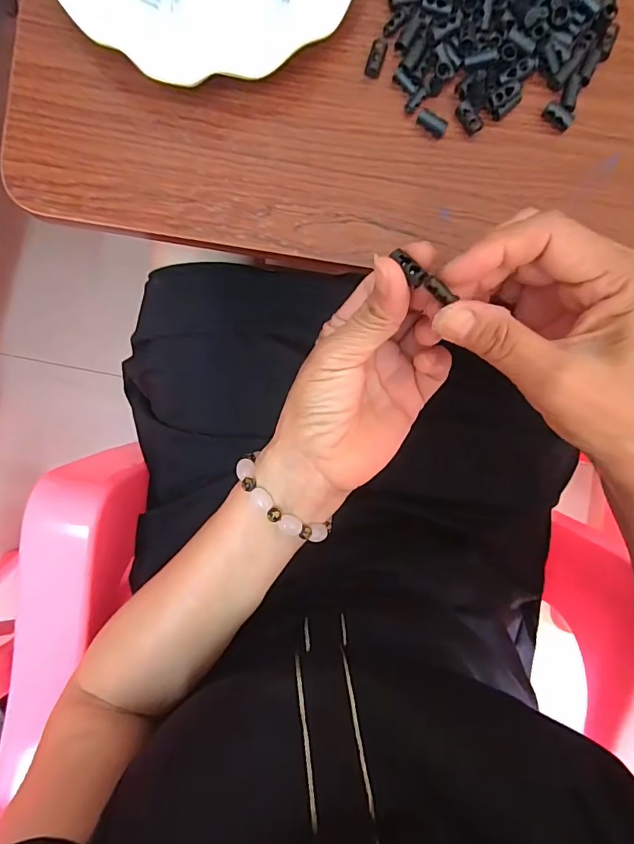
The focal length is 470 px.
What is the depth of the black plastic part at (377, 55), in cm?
27.6
